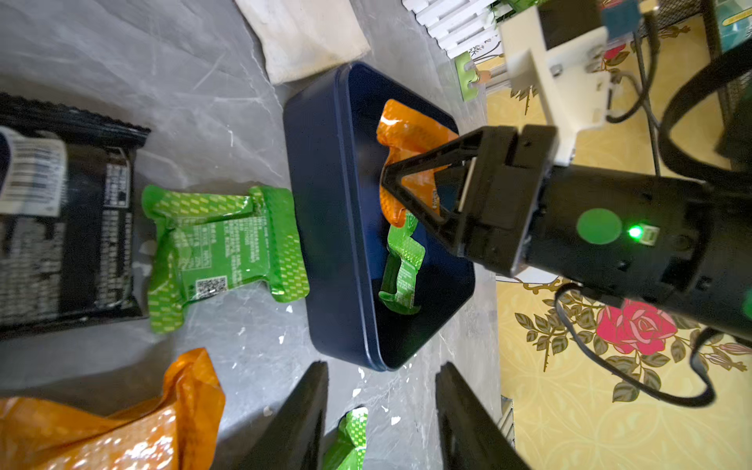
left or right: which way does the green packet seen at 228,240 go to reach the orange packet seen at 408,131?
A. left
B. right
B.
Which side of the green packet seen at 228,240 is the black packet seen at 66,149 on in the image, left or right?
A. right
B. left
B.
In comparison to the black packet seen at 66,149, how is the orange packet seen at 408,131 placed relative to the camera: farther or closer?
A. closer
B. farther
B.
